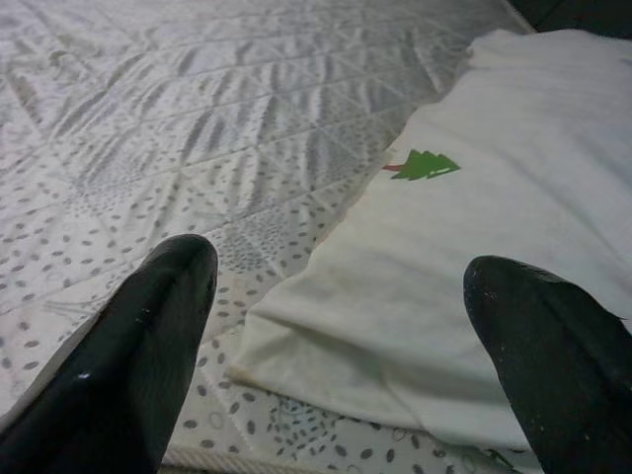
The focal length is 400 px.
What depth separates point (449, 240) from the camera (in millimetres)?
245

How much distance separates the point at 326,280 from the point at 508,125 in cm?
18.2

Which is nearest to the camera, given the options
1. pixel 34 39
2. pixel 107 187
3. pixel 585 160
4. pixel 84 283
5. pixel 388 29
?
pixel 585 160

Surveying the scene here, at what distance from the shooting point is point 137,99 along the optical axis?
0.509 metres

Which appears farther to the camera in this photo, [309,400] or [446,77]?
[446,77]

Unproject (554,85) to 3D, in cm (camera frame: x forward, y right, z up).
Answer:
(34.5, 20.5, 13.1)

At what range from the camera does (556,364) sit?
68 millimetres

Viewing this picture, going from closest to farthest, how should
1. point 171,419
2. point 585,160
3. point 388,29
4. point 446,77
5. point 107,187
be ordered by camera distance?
point 171,419 < point 585,160 < point 107,187 < point 446,77 < point 388,29

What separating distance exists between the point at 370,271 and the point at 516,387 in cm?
17.8

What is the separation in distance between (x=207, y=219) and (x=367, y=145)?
0.241 m

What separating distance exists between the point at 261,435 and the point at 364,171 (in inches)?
12.43

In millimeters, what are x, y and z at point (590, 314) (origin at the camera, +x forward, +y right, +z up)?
(67, 46, -13)

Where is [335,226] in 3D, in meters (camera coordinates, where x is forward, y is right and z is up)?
(0.285, 0.012, 0.007)

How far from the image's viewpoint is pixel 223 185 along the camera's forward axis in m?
0.420

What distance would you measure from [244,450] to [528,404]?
0.722 ft

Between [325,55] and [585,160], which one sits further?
[325,55]

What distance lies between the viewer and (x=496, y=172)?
26.6 cm

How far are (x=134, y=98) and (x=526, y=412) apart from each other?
554 mm

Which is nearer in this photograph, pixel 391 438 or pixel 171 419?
pixel 171 419

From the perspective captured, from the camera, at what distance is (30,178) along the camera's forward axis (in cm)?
38.5

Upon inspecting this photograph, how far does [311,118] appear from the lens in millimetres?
543

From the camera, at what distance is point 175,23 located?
696mm

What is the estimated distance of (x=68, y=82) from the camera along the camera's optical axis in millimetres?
515
